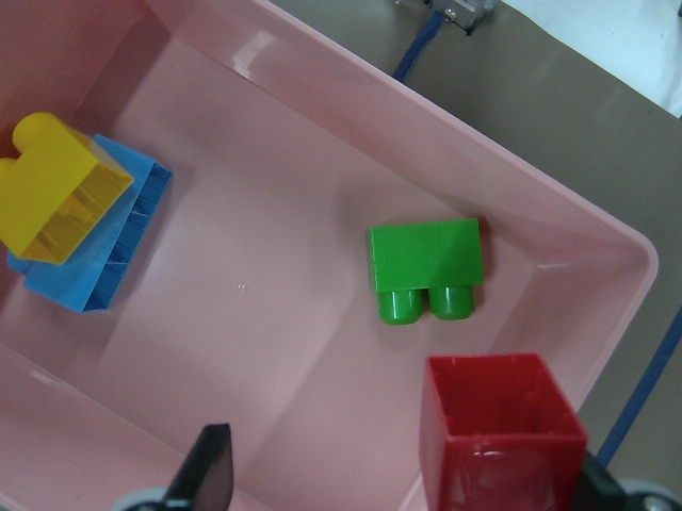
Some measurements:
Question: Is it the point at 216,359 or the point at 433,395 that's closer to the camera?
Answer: Closer: the point at 433,395

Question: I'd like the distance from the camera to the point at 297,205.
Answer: The point at 297,205 sits about 0.314 m away.

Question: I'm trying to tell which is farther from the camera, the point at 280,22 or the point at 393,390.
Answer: The point at 393,390, I'd say.

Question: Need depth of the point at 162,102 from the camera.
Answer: Somewhere near 0.312 m.

